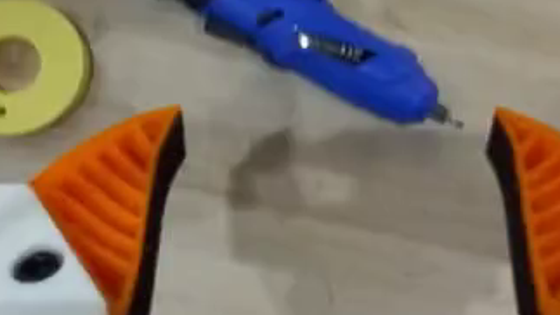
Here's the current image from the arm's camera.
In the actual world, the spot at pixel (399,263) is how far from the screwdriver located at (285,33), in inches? About 6.5 in, straight-line.
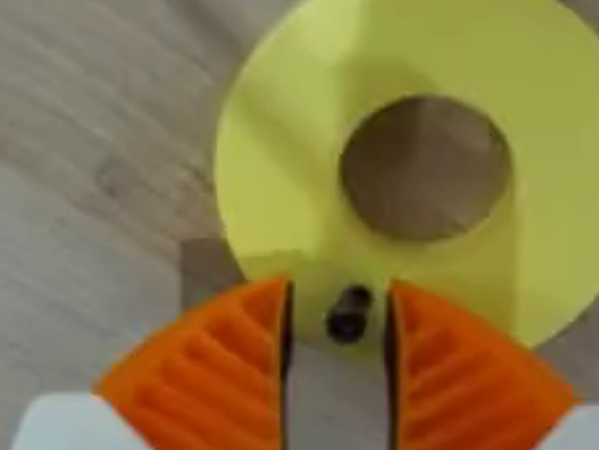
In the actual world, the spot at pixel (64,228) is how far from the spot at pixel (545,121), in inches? About 4.4 in, straight-line.
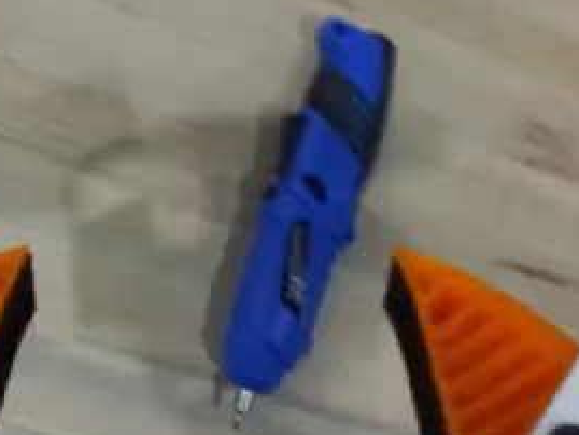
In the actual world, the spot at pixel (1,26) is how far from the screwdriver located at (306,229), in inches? About 7.7 in, straight-line.
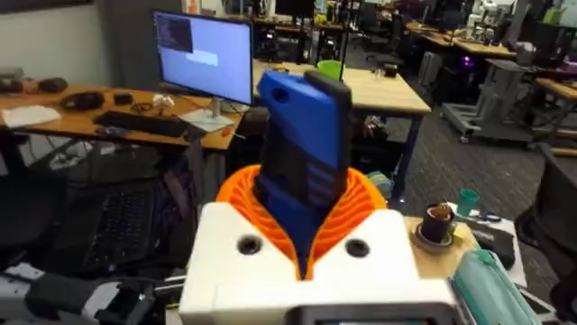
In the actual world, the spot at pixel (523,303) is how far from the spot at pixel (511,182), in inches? About 131.4 in, straight-line.
